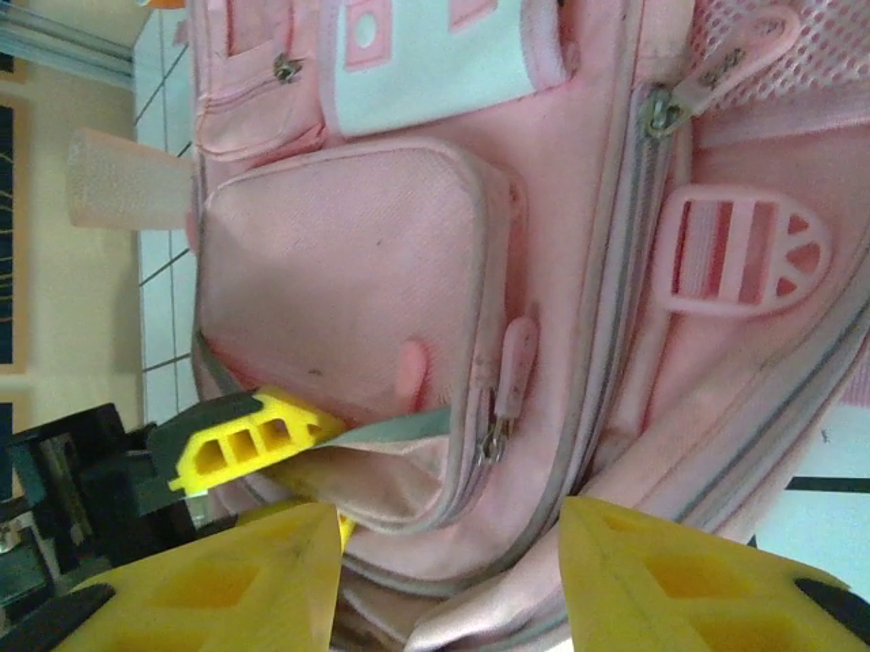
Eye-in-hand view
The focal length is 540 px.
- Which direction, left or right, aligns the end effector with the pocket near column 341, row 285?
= left
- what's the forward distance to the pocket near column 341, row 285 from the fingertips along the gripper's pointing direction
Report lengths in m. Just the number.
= 0.132
